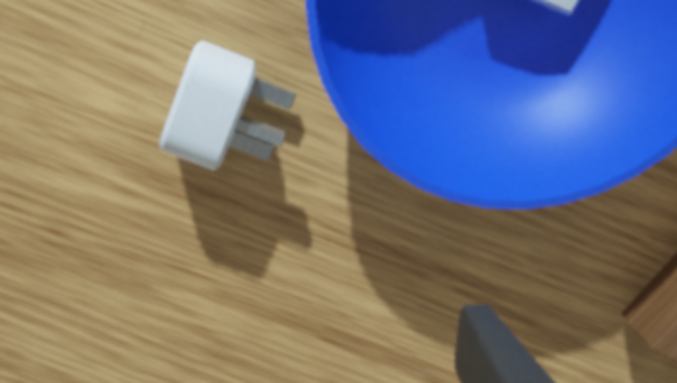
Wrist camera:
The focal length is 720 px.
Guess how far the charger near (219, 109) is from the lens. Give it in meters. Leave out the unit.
0.246
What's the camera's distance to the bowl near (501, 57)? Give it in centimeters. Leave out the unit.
28.1
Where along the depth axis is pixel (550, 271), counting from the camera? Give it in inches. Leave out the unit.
12.6
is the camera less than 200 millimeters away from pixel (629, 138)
No.
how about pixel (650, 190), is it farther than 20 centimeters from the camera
Yes.
